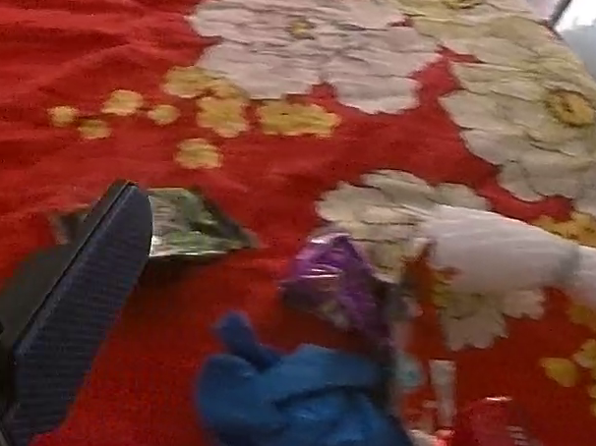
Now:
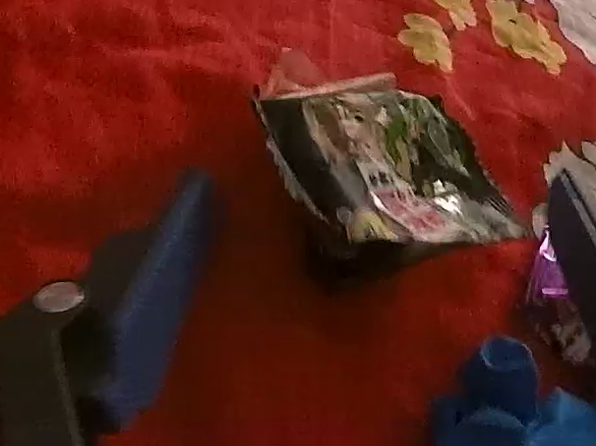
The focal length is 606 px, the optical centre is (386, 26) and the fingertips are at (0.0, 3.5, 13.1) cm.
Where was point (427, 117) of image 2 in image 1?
[179, 199]
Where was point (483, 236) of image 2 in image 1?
[206, 253]
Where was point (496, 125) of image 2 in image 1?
[263, 188]
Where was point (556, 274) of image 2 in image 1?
[306, 270]
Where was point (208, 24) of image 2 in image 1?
[45, 190]
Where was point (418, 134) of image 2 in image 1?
[171, 209]
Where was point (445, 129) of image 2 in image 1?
[196, 203]
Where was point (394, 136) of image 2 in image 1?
[157, 213]
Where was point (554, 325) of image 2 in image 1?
[317, 304]
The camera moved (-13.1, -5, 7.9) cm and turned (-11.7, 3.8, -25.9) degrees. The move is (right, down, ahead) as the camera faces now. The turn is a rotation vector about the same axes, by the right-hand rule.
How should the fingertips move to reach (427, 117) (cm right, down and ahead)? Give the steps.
In image 1: (179, 199)
Lens distortion: too large to triangulate
Estimated depth ~ 16.3 cm
Right of the camera = (x - centre x) * depth / focal length = (427 - 386) * 16.3 / 606 = 1.1 cm
Down from the camera = (y - centre y) * depth / focal length = (117 - 26) * 16.3 / 606 = 2.4 cm
From the fingertips = (right, down, depth) - fingertips = (1.1, 2.4, 16.3) - (0.0, 3.5, 13.1) = (1.1, -1.1, 3.2) cm
Between the fingers? no
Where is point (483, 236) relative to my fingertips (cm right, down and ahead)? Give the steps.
In image 1: (206, 253)
Lens distortion: too large to triangulate
Estimated depth ~ 13.8 cm
Right of the camera ~ 2.3 cm
Down from the camera ~ 5.0 cm
From the fingertips = (right, down, depth) - fingertips = (2.3, 5.0, 13.8) - (0.0, 3.5, 13.1) = (2.3, 1.5, 0.7) cm
Between the fingers? maybe
